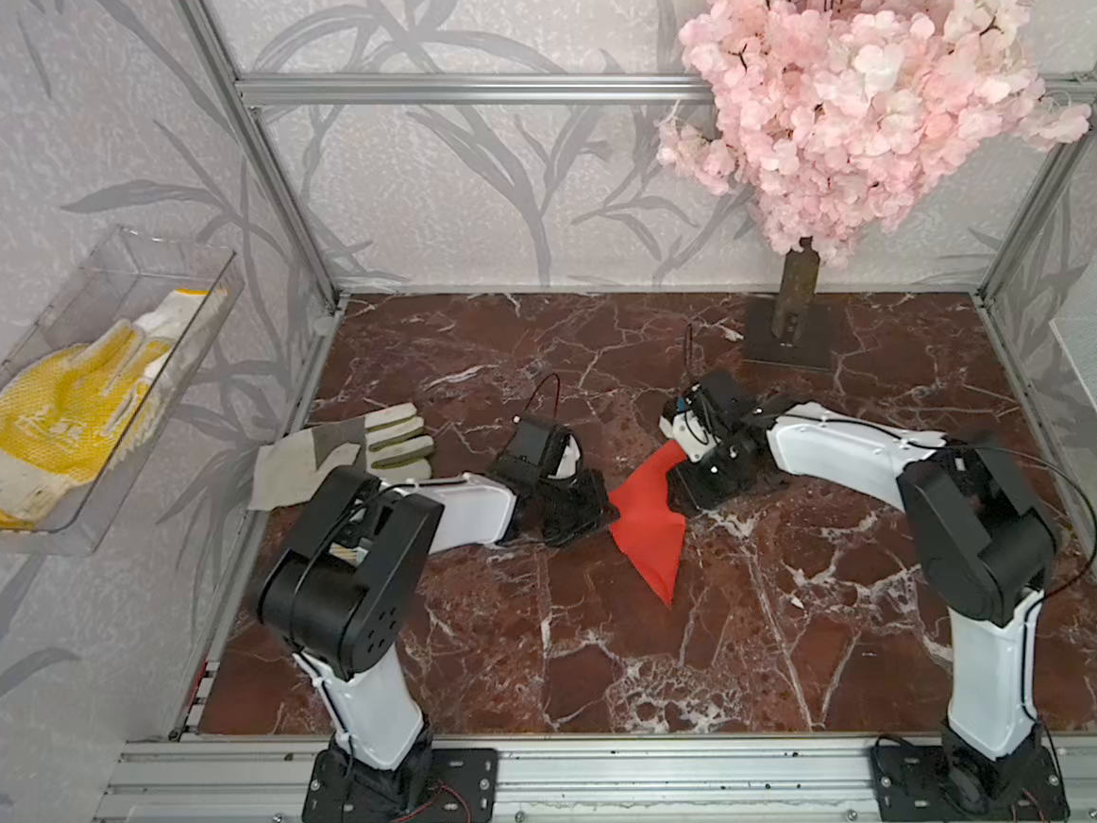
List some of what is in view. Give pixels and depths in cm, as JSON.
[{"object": "pink cherry blossom tree", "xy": [852, 83], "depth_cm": 61.0}, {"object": "horizontal aluminium back bar", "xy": [261, 91], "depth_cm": 95.4}, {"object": "aluminium base rail", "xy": [158, 789], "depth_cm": 76.9}]
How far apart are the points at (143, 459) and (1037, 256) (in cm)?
126.9
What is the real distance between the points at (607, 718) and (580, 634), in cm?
10.0
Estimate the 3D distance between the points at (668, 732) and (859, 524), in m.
0.37
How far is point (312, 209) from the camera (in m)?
1.14
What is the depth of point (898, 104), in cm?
62.6
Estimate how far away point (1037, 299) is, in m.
1.16
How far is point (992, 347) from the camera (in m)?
1.17
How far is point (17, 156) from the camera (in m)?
0.65
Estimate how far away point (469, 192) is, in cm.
111.8
